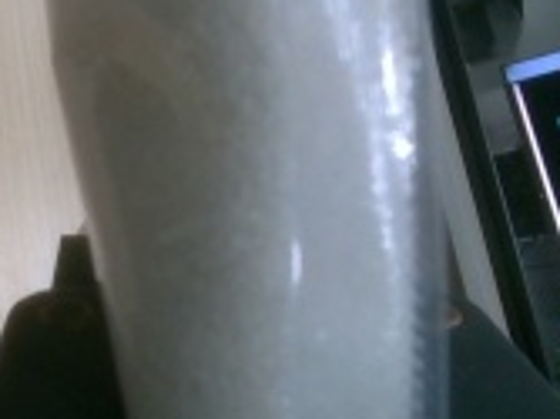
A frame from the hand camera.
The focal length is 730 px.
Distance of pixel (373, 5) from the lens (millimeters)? Pixel (373, 5) sits about 61 mm away.
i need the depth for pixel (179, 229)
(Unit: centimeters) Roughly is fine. That's 6 cm.
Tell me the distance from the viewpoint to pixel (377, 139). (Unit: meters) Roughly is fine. 0.06 m from the camera.
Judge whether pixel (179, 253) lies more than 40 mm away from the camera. Yes
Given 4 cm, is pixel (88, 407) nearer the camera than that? No
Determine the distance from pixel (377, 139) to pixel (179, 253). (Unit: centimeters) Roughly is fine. ~2 cm
